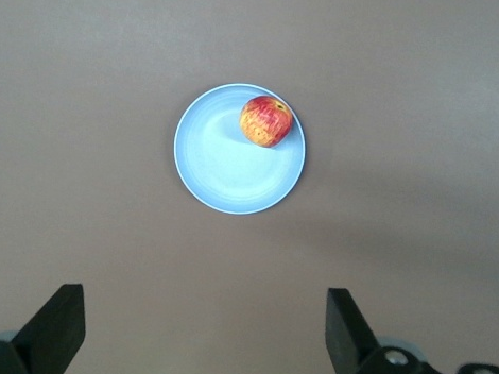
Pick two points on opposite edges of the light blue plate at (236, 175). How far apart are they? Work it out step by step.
True size ≈ 20.0 cm
Edges: (239, 84), (239, 214)
Size in the image = 214 − 84 = 130 px
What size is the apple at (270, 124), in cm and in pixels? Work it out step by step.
True size ≈ 7.1 cm
Edges: (245, 105), (285, 135)
Size in the image = √((285 − 245)² + (135 − 105)²) = 50 px
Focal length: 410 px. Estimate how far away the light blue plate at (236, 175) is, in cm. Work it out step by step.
Depth = focal length × true size ÷ size in the image = 410 × 20.0 ÷ 130 = 63.1 cm
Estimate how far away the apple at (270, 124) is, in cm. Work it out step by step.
Depth = focal length × true size ÷ size in the image = 410 × 7.1 ÷ 50 = 58.2 cm
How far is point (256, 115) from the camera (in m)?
0.566
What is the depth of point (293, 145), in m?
0.626
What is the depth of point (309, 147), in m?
0.641
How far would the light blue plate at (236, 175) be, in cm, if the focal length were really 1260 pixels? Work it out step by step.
Depth = focal length × true size ÷ size in the image = 1260 × 20.0 ÷ 130 = 193.8 cm
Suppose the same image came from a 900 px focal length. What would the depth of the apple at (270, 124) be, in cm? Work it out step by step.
Depth = focal length × true size ÷ size in the image = 900 × 7.1 ÷ 50 = 127.8 cm
